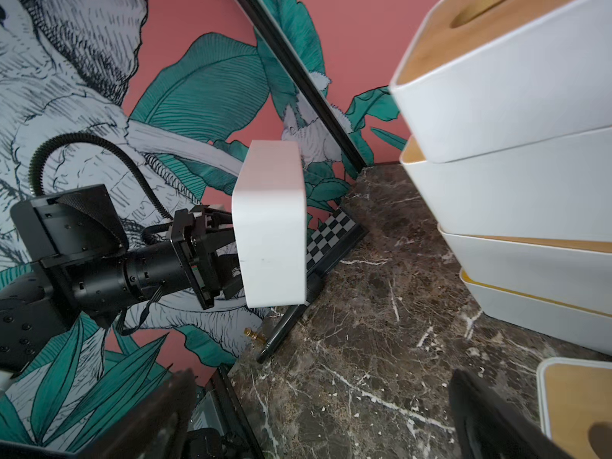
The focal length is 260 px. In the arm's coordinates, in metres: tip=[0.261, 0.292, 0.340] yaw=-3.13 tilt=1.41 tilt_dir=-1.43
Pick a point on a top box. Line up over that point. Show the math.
Top box: pixel (515, 72)
Spot straight below the gripper: below the picture
Gap right in the picture ≈ 0.122 m
Gap up in the picture ≈ 0.099 m
Picture right, in the arm's axes = (cos(yaw), sin(yaw)) = (cos(-3.13), sin(-3.13)) = (-1.000, -0.012)
Picture up, in the arm's axes = (-sin(yaw), cos(yaw)) = (0.012, -1.000)
Move = gap right · picture right + gap up · picture up = 0.122 · (-1.000, -0.012) + 0.099 · (0.012, -1.000) = (-0.121, -0.100) m
Target = tip + move = (0.261, 0.292) + (-0.121, -0.100) = (0.140, 0.192) m
Distance to move = √((-0.121)² + (-0.100)²) = 0.157 m
Lined up before the move (within 0.02 m)? 0.157 ≥ 0.02, so no
